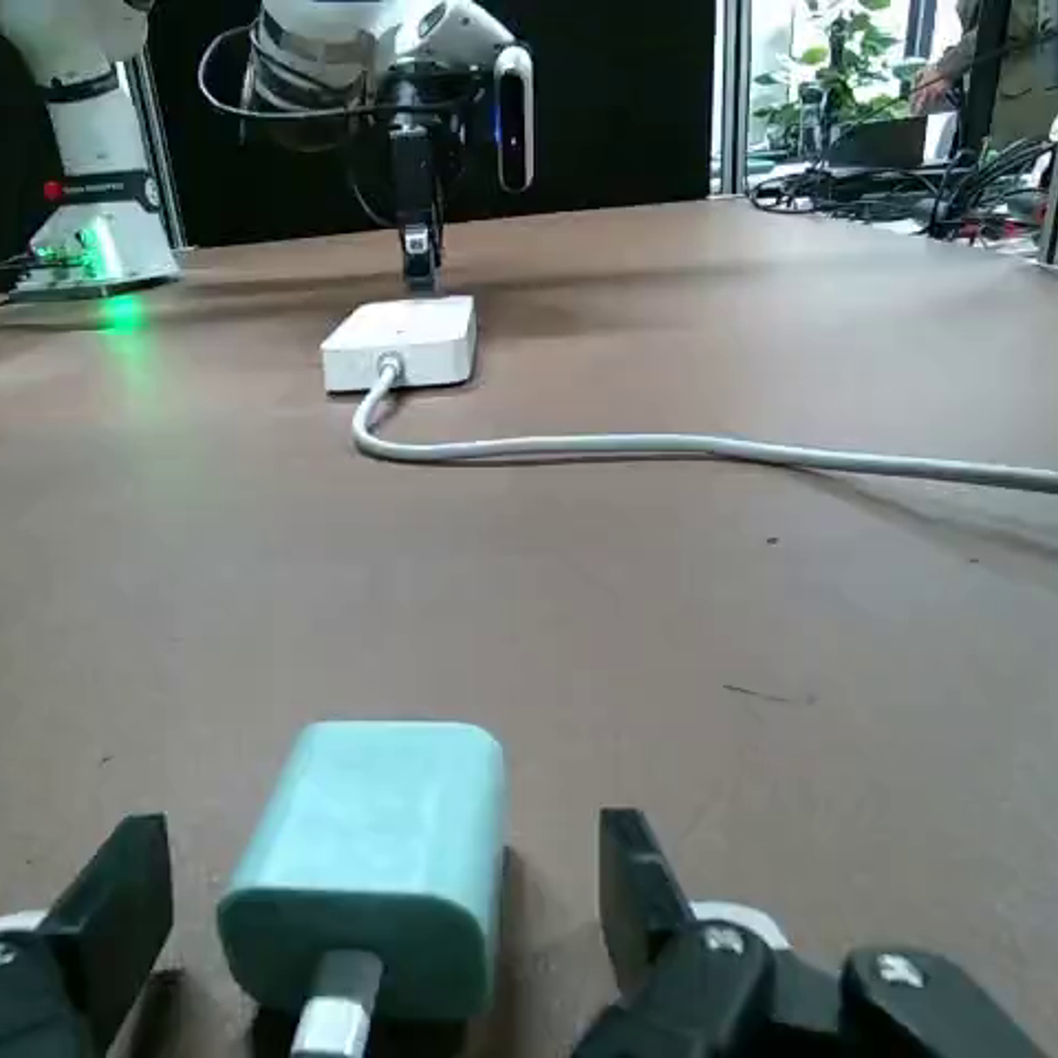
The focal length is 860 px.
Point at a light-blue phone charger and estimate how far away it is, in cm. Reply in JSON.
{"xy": [360, 898], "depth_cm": 12.5}
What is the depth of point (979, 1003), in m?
0.088
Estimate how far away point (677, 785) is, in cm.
17.7
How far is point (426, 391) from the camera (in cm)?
49.7
